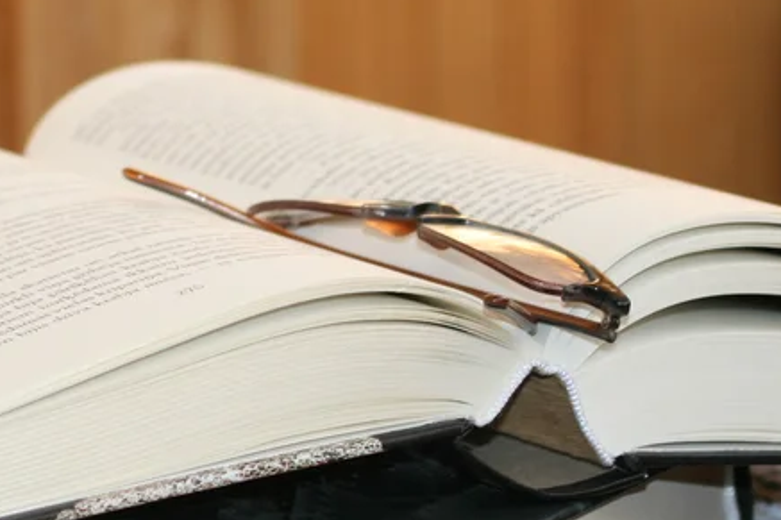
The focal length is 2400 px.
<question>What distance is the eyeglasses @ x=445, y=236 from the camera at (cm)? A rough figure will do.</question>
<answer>65</answer>
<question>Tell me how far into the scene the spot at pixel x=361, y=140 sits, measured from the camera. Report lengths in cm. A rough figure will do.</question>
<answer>75</answer>
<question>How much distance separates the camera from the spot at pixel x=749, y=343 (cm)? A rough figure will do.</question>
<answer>61</answer>
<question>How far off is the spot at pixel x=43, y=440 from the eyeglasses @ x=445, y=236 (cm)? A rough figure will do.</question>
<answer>16</answer>
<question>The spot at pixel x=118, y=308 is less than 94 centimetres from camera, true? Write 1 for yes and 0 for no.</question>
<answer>1</answer>
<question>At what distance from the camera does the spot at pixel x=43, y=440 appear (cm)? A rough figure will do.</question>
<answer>52</answer>
